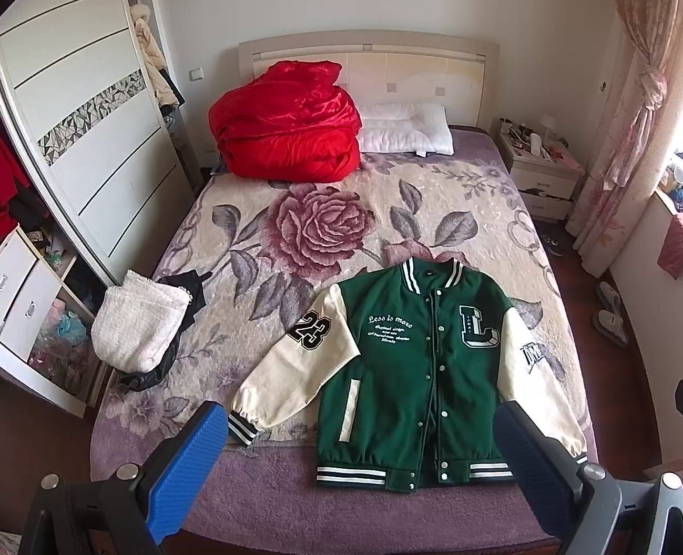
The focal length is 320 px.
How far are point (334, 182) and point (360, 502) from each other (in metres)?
1.137

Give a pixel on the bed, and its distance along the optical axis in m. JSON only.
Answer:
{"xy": [357, 498], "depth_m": 0.558}

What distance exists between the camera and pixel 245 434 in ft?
2.133

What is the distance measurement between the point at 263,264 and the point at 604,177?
1.549 m

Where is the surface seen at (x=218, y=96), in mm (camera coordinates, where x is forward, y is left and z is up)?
(1694, 776, 1154)

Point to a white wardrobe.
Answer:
(93,125)

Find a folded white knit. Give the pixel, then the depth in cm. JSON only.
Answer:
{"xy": [139, 327], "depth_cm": 75.5}

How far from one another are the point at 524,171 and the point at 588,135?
0.697m

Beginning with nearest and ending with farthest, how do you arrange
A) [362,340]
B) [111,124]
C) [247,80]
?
[362,340] < [111,124] < [247,80]

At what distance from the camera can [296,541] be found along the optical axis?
504 millimetres

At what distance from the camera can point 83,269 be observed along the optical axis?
3.938 feet

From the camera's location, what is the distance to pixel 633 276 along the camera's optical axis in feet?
3.707

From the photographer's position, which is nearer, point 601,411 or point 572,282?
point 601,411

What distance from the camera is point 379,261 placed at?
1.001 meters

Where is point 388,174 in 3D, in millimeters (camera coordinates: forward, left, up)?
(1310, -196, 440)

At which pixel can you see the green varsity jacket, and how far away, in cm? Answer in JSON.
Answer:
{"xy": [409, 371], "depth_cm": 72.8}

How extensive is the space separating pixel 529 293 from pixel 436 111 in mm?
1078

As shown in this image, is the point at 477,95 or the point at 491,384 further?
the point at 477,95

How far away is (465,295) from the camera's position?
2.832 feet

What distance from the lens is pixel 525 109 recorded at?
1469 mm

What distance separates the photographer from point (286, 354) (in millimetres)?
799
